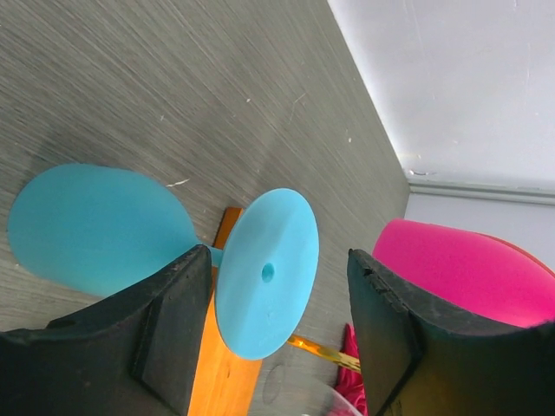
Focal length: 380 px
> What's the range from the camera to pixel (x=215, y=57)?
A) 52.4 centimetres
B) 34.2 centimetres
B
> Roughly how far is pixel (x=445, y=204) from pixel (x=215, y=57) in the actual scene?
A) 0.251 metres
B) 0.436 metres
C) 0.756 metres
C
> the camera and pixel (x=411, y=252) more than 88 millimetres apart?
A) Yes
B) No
A
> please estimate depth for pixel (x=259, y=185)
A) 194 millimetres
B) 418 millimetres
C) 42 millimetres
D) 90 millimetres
B
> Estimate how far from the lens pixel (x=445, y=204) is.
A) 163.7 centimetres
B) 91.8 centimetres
B
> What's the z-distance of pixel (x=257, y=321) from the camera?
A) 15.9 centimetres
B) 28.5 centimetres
A
